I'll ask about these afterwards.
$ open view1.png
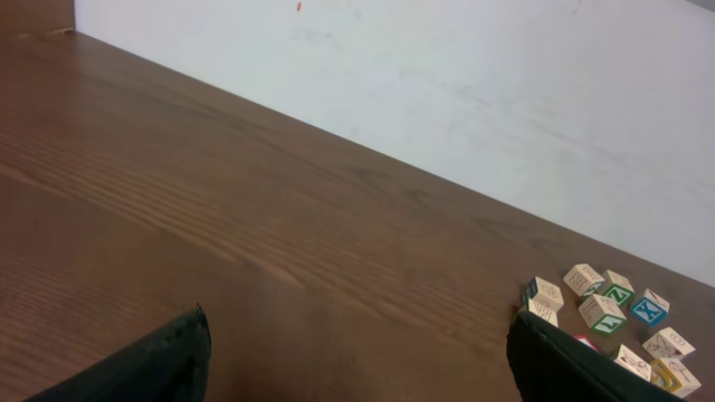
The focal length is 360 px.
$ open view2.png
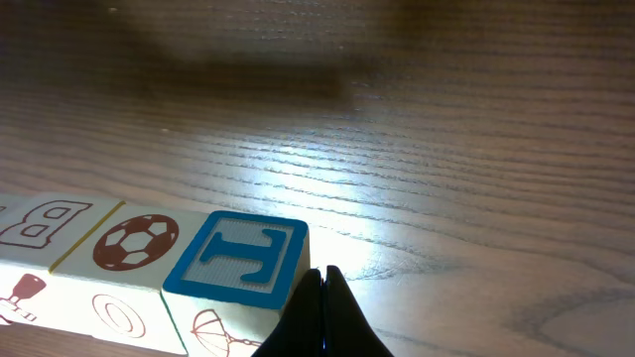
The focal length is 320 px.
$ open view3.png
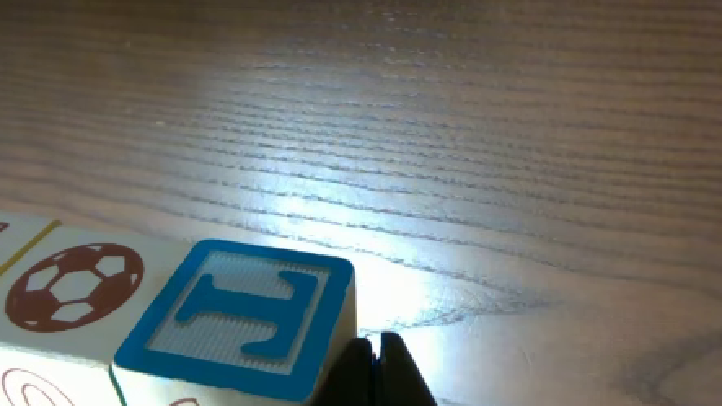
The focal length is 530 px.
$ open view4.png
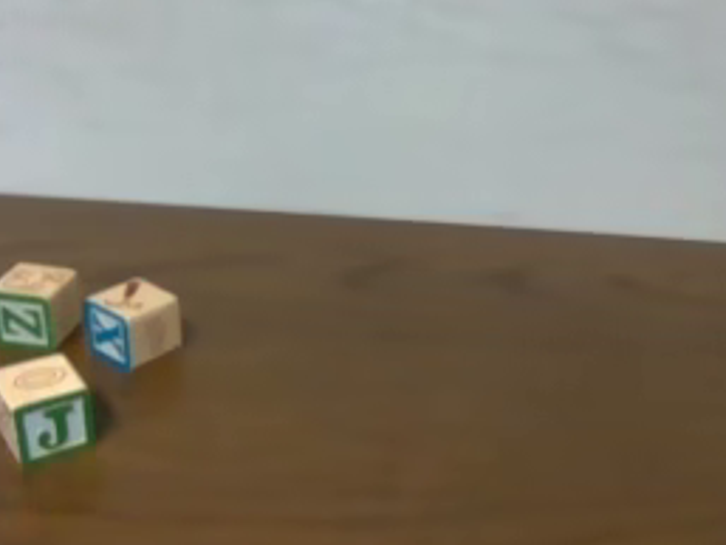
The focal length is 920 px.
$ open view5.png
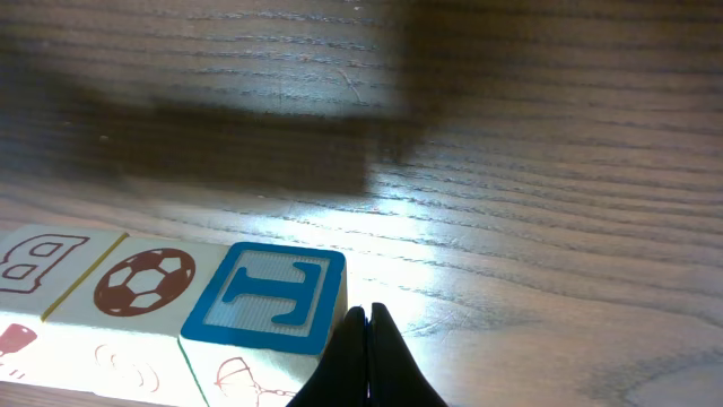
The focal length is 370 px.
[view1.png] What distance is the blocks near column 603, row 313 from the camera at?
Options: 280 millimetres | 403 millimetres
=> 403 millimetres
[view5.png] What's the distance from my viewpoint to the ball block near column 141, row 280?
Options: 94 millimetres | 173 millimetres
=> 94 millimetres
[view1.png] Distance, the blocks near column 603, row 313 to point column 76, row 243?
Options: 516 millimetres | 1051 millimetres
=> 516 millimetres
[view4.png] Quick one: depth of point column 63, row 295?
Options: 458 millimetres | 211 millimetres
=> 458 millimetres
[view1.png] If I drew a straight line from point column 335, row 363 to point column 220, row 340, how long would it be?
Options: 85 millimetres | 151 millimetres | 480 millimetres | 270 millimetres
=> 85 millimetres
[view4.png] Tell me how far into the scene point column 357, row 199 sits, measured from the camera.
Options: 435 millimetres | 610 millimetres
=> 610 millimetres
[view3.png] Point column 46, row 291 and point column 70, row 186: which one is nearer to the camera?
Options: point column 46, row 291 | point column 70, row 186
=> point column 46, row 291
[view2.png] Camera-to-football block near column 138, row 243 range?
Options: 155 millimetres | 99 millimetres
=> 99 millimetres
